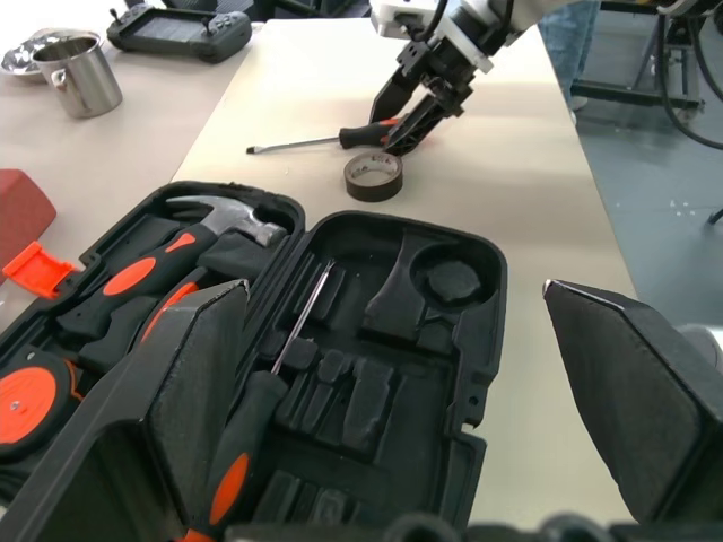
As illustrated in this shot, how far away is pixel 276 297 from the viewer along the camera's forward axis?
0.28 m

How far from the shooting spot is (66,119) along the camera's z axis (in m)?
0.51

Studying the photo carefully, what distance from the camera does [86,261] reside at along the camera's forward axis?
1.025 feet

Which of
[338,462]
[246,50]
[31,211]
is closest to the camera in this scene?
[338,462]

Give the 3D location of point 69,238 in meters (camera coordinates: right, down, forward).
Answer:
(-0.251, -0.029, 0.379)

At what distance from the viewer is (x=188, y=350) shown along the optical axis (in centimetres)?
6.9

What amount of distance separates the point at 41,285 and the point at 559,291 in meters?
0.33

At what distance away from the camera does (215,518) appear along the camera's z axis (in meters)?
0.20

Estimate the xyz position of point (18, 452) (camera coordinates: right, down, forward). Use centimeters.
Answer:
(-18.1, 9.5, 23.2)

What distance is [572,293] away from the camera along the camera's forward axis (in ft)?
0.30

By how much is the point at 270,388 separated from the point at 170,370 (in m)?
0.19

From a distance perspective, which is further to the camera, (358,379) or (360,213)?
(360,213)

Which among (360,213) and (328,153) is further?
(328,153)

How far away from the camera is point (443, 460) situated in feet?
0.74

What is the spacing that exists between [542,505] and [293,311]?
17.9 cm

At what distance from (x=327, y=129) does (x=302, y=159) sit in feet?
0.18

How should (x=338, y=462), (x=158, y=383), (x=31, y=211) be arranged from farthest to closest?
(x=31, y=211), (x=338, y=462), (x=158, y=383)

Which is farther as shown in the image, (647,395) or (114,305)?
(114,305)

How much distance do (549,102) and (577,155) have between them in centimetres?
9.4

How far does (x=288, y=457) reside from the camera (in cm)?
23.4

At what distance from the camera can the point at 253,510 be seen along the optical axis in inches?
8.51

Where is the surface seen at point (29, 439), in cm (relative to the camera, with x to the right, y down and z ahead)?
(-17.7, 8.9, 23.4)

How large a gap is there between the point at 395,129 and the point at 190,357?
36.8 cm
